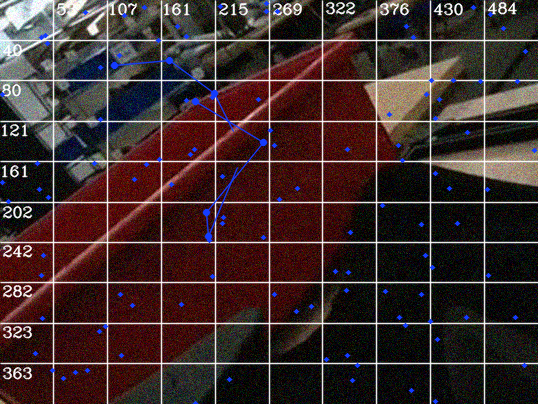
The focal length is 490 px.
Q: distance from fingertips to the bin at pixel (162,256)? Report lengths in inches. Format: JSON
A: {"estimate_in": 15.0}
